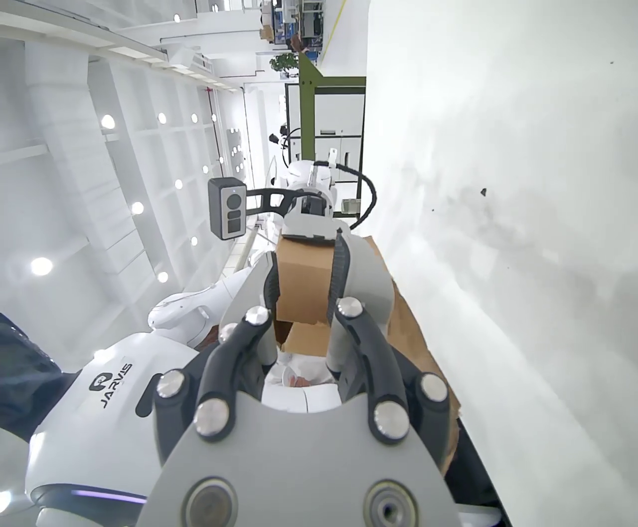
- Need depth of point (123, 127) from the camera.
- Roughly 380 centimeters.
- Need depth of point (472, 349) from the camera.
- Roughly 27 centimeters.
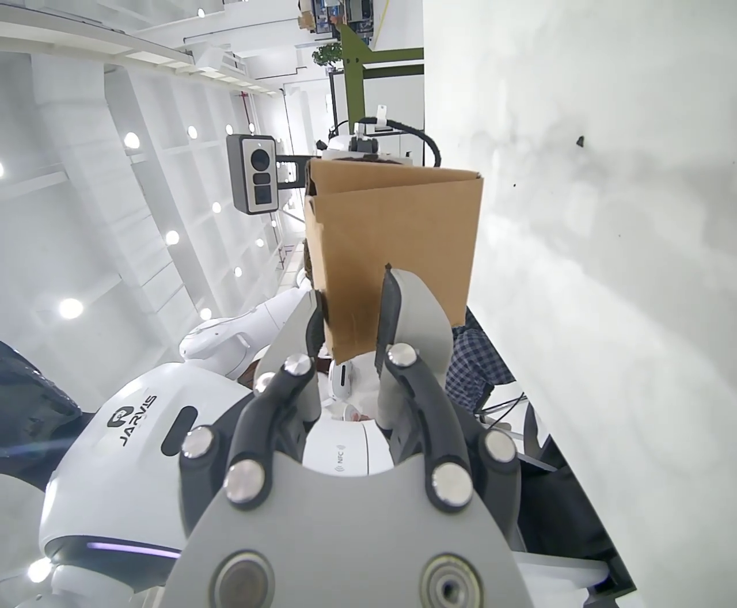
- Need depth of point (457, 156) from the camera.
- Roughly 45 centimeters.
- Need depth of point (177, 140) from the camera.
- Roughly 432 centimeters.
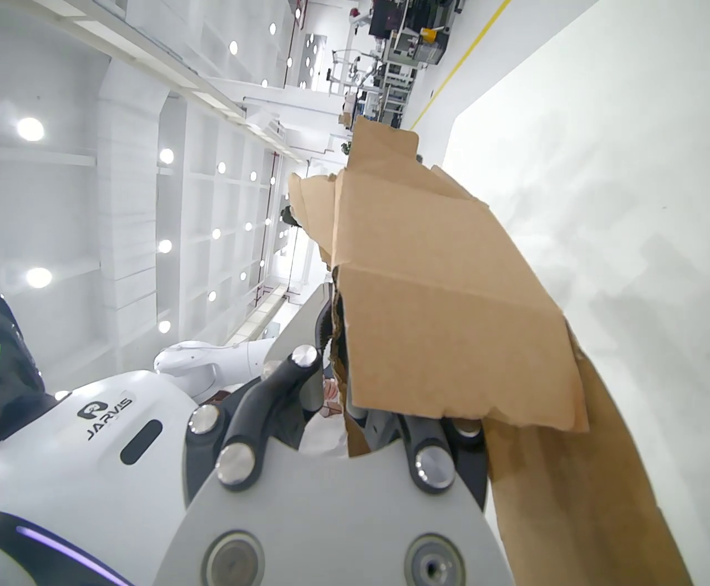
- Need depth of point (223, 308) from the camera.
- Roughly 591 centimeters.
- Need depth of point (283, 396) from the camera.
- Roughly 8 centimeters.
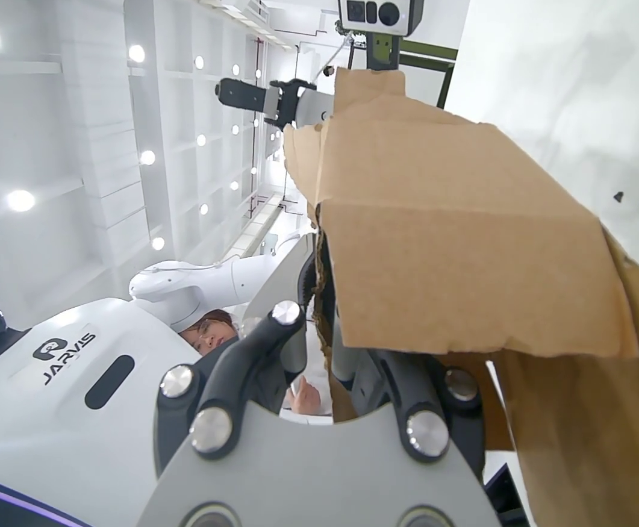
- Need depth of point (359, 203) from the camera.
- Roughly 8 centimeters.
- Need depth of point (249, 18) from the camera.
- Roughly 451 centimeters.
